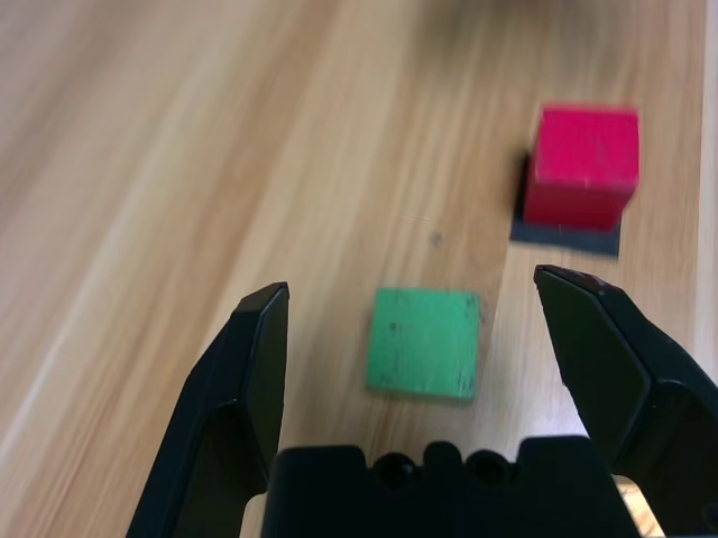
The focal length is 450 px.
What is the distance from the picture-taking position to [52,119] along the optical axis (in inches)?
12.42

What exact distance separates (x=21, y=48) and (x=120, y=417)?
326mm

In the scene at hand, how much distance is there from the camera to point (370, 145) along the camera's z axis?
0.841 feet

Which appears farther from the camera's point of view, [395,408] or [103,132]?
[103,132]

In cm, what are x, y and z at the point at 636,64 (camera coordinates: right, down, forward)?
(15.3, -11.4, 24.2)

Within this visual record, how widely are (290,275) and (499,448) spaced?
129 mm

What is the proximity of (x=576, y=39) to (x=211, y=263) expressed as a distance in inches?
9.69

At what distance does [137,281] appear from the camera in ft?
0.815

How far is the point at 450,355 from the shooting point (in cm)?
16.6

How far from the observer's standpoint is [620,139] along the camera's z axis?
186mm

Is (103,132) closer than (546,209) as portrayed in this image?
No

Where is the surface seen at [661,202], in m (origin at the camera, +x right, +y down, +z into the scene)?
(0.144, -0.033, 0.210)

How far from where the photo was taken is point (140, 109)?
0.991 ft

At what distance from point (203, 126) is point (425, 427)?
22.8 cm

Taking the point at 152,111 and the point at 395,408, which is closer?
the point at 395,408

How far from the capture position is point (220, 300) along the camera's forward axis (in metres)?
0.235

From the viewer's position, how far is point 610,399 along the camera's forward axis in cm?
8.6

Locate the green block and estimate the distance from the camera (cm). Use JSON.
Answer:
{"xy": [426, 342], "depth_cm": 17.0}
